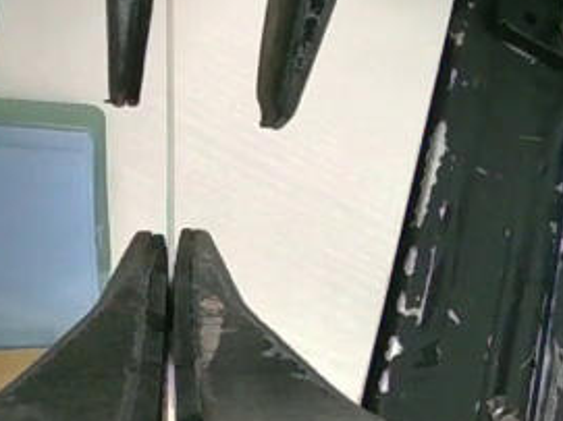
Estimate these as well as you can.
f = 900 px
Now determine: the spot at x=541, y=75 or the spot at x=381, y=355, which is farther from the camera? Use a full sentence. Of the spot at x=541, y=75 and the spot at x=381, y=355, the camera is farther from the spot at x=541, y=75.
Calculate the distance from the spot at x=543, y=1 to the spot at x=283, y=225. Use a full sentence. The 3D distance between the spot at x=543, y=1 and the spot at x=283, y=225 comes to 0.165 meters.
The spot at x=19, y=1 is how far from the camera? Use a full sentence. The camera sees the spot at x=19, y=1 at a depth of 0.302 meters.
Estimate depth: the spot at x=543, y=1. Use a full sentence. The spot at x=543, y=1 lies at roughly 0.396 meters from the camera.
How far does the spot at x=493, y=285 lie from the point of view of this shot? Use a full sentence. The z-distance from the camera to the spot at x=493, y=285 is 0.352 meters.
